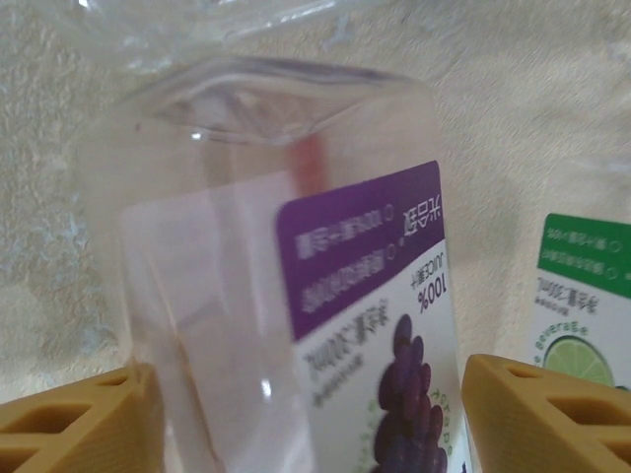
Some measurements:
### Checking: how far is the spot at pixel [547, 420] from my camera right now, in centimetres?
roughly 6 cm

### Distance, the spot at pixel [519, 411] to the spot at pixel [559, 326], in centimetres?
roughly 5 cm

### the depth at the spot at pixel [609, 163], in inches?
roughly 5 in

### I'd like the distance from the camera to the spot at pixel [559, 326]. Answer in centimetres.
roughly 11 cm

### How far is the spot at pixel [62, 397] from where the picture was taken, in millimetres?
roughly 73 mm

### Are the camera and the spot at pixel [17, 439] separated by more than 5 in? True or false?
false

